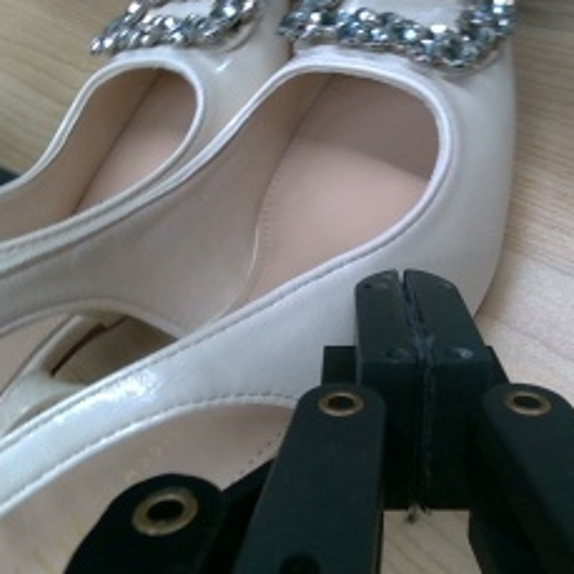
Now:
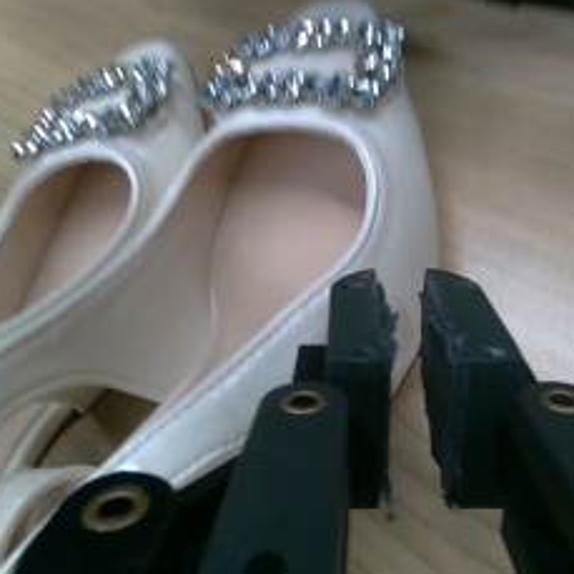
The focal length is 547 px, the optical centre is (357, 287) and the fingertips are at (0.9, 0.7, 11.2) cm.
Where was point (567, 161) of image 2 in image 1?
out of view
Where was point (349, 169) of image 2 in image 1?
[425, 133]
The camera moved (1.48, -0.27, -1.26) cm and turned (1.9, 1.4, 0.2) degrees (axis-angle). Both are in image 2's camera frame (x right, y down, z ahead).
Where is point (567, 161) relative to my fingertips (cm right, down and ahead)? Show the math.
Same point in image 1: out of view, so can't triangulate
Depth ~ 15.8 cm
Right of the camera = (x - centre x) * depth / focal length = (567 - 357) * 15.8 / 547 = 6.1 cm
Down from the camera = (y - centre y) * depth / focal length = (161 - 287) * 15.8 / 547 = -3.6 cm
From the fingertips = (right, down, depth) - fingertips = (6.1, -3.6, 15.8) - (0.9, 0.7, 11.2) = (5.2, -4.3, 4.6) cm
If I closed now, would that point be between the fingertips? no
